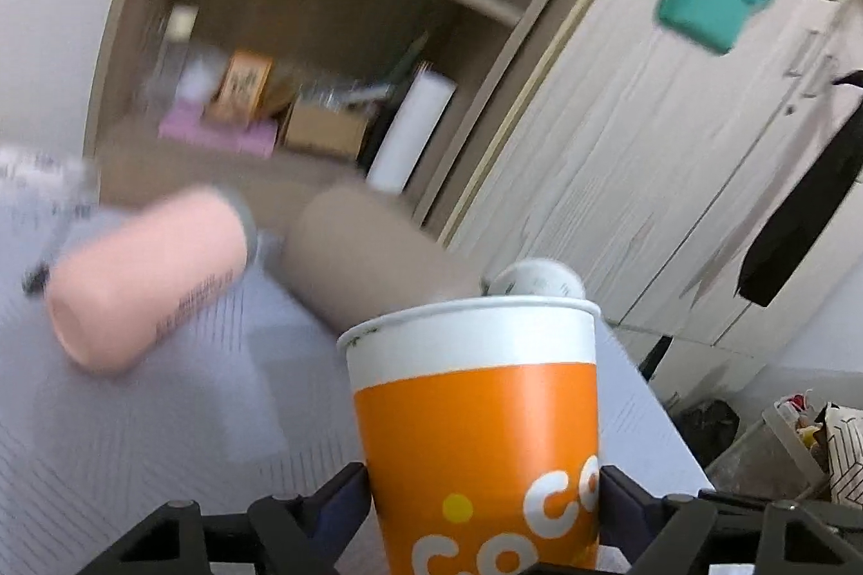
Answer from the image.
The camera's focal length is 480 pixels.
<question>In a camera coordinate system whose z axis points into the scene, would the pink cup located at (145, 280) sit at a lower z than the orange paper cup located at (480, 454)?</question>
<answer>No.</answer>
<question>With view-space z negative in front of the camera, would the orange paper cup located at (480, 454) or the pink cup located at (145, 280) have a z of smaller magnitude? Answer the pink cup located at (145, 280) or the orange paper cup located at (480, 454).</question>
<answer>The orange paper cup.</answer>
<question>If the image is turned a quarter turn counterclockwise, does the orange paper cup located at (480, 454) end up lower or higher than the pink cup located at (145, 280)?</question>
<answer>Higher.</answer>
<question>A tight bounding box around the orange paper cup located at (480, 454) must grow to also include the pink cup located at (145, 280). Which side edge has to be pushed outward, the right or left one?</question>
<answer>Left.</answer>
